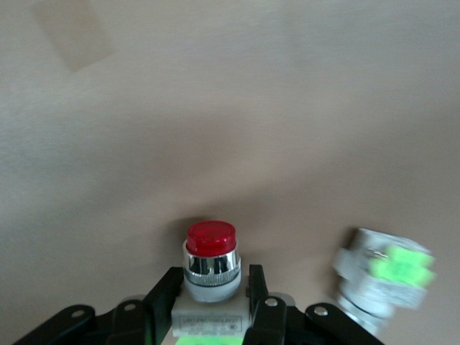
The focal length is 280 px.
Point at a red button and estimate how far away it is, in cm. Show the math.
Location: (210, 260)
Edge pixels: (211, 221), (213, 302)
Apparent span = √((213 − 211)² + (302 − 221)²) = 81 px
Physical span ≈ 3.7 cm
Distance from the camera = focal length × physical span ÷ apparent span = 280 × 3.7 ÷ 81 = 12.8 cm
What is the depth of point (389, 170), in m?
0.162
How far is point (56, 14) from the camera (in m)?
0.118
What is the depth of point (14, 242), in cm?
14.6
